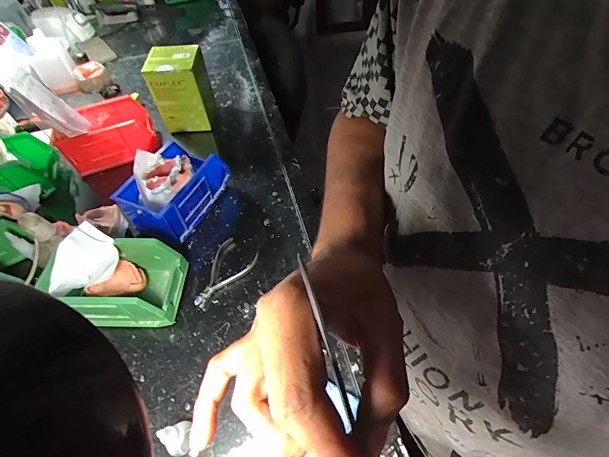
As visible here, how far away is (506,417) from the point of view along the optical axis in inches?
8.65

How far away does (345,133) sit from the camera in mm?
341

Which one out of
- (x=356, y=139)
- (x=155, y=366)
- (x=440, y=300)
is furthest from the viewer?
(x=155, y=366)

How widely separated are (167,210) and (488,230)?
44.2cm

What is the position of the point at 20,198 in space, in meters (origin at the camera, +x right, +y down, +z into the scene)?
(-0.477, -0.051, 0.568)

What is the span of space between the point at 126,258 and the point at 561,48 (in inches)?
21.41

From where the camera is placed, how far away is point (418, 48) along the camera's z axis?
215 millimetres

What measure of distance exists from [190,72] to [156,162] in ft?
0.622

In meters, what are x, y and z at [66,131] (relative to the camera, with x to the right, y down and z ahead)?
(-0.428, -0.174, 0.606)

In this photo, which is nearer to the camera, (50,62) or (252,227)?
(252,227)

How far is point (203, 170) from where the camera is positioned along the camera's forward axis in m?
0.552

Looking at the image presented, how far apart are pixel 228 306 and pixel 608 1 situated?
0.485 m

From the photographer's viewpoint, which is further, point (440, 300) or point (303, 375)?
point (440, 300)

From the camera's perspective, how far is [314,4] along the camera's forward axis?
2100 millimetres

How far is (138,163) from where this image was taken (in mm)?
539

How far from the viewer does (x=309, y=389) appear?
145mm

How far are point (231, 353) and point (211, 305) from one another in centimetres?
32.3

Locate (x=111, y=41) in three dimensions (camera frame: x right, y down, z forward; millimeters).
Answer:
(-563, -545, 987)

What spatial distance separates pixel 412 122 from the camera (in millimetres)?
223

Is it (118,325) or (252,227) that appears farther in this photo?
(252,227)

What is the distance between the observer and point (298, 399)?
144 mm

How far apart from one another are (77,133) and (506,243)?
70.3 cm

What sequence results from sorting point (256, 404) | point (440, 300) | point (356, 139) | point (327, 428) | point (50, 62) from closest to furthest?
point (327, 428), point (256, 404), point (440, 300), point (356, 139), point (50, 62)
